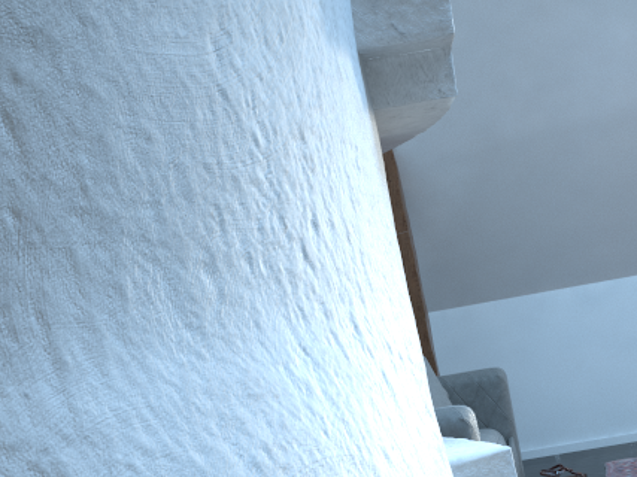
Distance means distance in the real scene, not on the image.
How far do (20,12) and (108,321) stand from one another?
15.7 inches

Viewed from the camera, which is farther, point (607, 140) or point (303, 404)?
point (607, 140)

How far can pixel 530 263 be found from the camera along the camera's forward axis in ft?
24.7

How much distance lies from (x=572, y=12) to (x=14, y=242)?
5299mm

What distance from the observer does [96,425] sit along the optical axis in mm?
1577

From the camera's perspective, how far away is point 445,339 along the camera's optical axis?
7.76 meters

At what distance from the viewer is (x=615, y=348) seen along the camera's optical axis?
7.57m

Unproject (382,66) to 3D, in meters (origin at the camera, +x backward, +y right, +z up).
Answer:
(-2.61, 0.13, 0.34)

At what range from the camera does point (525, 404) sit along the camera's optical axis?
766 centimetres

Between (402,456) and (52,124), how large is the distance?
74cm

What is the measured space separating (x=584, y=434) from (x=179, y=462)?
628 centimetres

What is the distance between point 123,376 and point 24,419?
152 millimetres

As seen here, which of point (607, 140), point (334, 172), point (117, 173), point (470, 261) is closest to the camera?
point (117, 173)

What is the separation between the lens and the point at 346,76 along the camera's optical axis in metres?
2.34

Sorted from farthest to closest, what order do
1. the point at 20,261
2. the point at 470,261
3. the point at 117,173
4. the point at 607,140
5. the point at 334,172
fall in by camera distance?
the point at 470,261 > the point at 607,140 > the point at 334,172 > the point at 117,173 > the point at 20,261

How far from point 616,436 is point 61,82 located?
6328 millimetres

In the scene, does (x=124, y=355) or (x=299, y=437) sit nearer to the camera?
(x=124, y=355)

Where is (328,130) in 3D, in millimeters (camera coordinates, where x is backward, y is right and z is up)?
(-2192, 18, 177)

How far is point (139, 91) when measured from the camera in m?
1.80

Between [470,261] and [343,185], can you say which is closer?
[343,185]

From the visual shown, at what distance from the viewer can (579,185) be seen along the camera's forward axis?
718 cm

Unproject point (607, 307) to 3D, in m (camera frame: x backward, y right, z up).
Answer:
(-7.58, 1.68, -0.40)

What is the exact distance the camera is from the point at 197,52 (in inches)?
74.7
